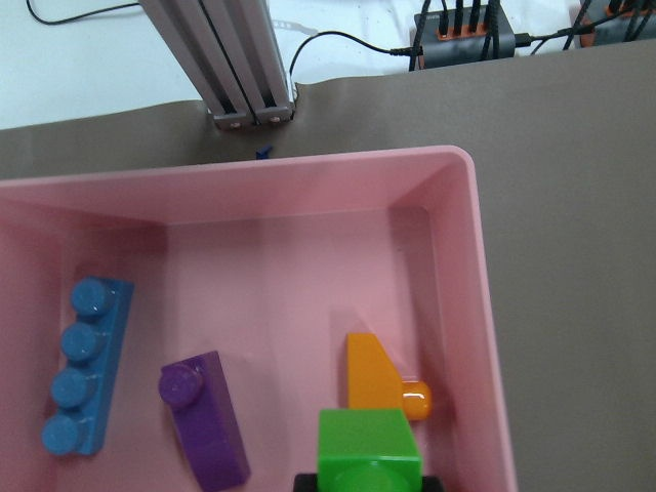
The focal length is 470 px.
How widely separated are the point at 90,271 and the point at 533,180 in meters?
0.367

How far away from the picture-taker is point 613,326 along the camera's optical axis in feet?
1.177

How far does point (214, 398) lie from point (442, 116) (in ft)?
0.928

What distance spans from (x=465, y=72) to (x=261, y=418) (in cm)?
32.7

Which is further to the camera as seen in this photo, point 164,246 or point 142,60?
point 142,60

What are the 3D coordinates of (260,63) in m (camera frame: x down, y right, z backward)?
(-0.121, -0.046, -0.317)

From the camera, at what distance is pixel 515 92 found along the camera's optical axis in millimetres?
395

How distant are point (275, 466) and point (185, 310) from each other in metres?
0.138

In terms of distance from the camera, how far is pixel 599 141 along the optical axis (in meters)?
0.385

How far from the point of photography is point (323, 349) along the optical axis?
36.6 centimetres

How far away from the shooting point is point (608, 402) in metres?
0.349

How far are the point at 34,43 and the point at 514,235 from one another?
1.884 feet

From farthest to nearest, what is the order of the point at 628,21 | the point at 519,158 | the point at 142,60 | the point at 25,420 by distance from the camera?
the point at 142,60, the point at 628,21, the point at 519,158, the point at 25,420

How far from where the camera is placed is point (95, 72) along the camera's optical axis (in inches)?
21.42

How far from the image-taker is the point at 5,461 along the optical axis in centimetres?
31.6

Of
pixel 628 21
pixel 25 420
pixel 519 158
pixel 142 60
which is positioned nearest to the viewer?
pixel 25 420

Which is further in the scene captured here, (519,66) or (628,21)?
(628,21)

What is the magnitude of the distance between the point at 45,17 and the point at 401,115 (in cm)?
46.1

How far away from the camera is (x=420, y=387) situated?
334 mm

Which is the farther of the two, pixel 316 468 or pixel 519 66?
pixel 519 66

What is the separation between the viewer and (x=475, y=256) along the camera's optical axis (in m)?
0.277

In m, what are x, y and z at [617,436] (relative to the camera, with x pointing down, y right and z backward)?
(0.140, 0.211, -0.345)

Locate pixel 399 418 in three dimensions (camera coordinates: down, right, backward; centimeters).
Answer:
(6.1, 2.5, -16.7)
